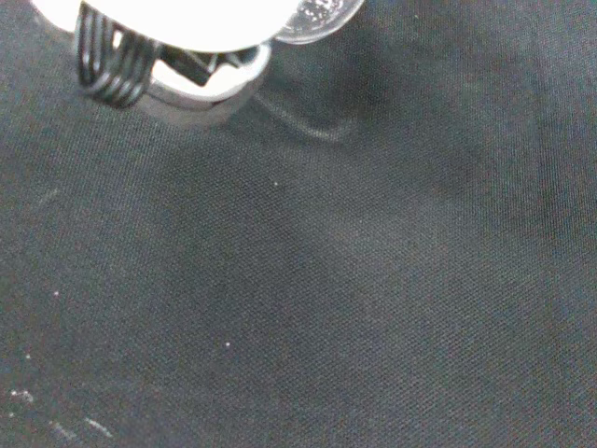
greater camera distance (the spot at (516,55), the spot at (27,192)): The spot at (516,55)
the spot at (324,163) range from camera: 0.141 m
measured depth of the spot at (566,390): 0.131 m
